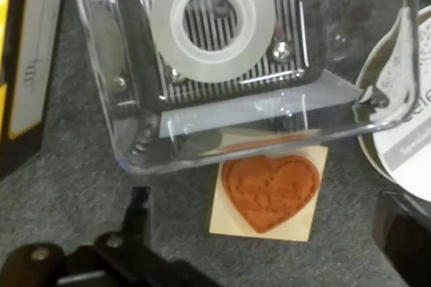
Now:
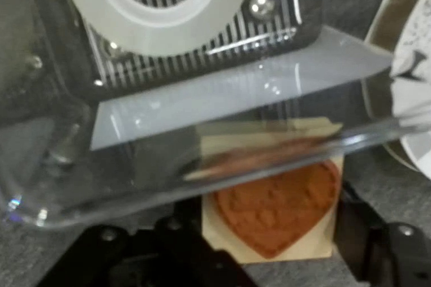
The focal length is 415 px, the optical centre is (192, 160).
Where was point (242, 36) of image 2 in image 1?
[266, 73]
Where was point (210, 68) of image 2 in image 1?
[241, 93]
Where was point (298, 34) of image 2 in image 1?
[306, 73]
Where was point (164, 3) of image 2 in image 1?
[213, 48]
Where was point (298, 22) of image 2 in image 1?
[306, 65]
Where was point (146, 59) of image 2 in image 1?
[196, 83]
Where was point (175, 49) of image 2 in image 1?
[218, 78]
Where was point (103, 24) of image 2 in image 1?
[171, 59]
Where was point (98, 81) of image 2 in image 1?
[161, 97]
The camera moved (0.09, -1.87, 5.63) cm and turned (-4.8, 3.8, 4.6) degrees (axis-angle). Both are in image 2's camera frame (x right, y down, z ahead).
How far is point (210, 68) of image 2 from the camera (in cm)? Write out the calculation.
In image 1: (241, 93)
Lens distortion: small
Corrected for the turn = (241, 93) rotated by (4.8, -3.8, -4.6) degrees = (207, 55)
Disparity in y = 55 - 68 = -13 px
Pixels from centre = 55 - 160 = -105 px
Depth = (focal length * move down - pixels from centre * move ahead) / disparity = (415 * (-1.87) - (-105) * 5.63) / (-13) = (-776.05 - (-591.15)) / (-13) = -184.9 / (-13) = 14.2 cm
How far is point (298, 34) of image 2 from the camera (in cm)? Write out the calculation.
In image 1: (306, 73)
Lens distortion: small
Corrected for the turn = (306, 73) rotated by (4.8, -3.8, -4.6) degrees = (270, 30)
Disparity in x = 270 - 298 = -28 px
Pixels from centre = 270 - 192 = 78 px
Depth = (focal length * move right - pixels from centre * move ahead) / disparity = (415 * 0.09 - 78 * 5.63) / (-28) = (37.35 - 439.14) / (-28) = -401.79 / (-28) = 14.3 cm
